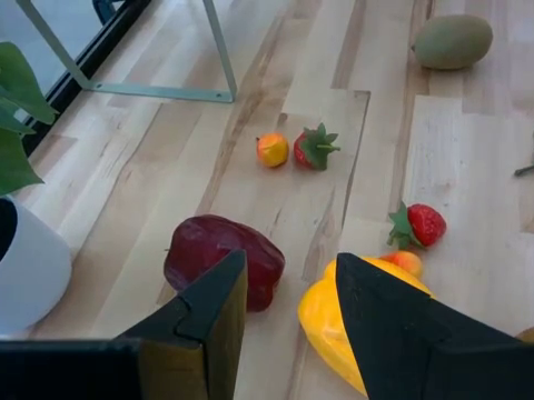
1. Loading items starting from the right side of the image, is the maroon fruit at x=206, y=246 loaded before or after the yellow fruit at x=324, y=315?
after
2. Sweeping the yellow fruit at x=324, y=315 closer to the maroon fruit at x=206, y=246: fingers go on which side of the yellow fruit at x=324, y=315, left or right, in the camera view?
right
3. If this photo were turned upside down, which would then appear lower in it: the yellow fruit at x=324, y=315 or the maroon fruit at x=206, y=246?
the maroon fruit
